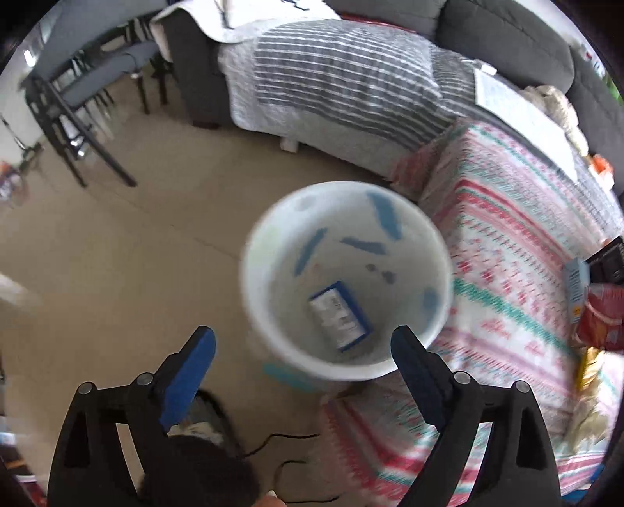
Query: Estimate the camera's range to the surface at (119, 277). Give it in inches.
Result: About 19.3 in.
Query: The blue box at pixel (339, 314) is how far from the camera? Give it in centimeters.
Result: The depth is 34.8 cm.
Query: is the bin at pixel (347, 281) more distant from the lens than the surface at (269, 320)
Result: Yes.
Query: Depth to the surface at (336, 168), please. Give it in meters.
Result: It's about 0.643 m away.
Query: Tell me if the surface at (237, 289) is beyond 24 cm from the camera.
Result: Yes.
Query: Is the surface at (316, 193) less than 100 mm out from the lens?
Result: No.
